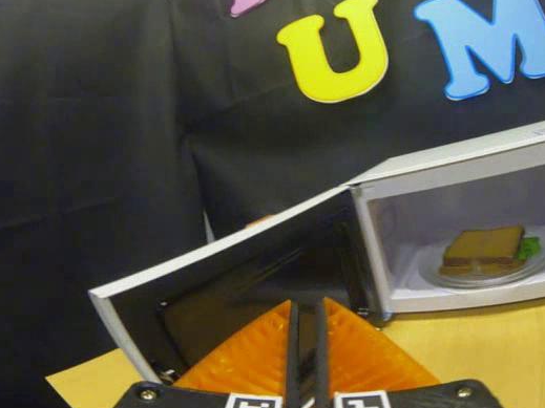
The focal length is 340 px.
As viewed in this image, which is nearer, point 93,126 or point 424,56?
point 424,56

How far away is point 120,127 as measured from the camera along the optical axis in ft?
3.209

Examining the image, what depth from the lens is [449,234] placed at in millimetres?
591

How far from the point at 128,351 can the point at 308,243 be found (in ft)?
0.734

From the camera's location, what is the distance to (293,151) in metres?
0.985

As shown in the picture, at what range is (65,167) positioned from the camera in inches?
33.57

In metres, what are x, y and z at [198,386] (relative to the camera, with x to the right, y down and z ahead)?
(-0.023, 0.063, 0.087)

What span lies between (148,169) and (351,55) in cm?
72.6

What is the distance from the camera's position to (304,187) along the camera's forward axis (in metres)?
0.997

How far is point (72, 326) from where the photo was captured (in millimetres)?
816

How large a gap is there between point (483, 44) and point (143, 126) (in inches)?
39.92

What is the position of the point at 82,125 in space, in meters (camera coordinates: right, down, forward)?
(-0.573, -0.248, 0.889)

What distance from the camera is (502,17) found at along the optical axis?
0.537 meters

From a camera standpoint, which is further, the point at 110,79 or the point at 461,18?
the point at 110,79

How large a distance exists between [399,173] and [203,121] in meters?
0.871

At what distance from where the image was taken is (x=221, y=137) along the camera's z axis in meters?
1.108

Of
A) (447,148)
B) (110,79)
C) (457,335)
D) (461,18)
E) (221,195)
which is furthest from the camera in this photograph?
(221,195)
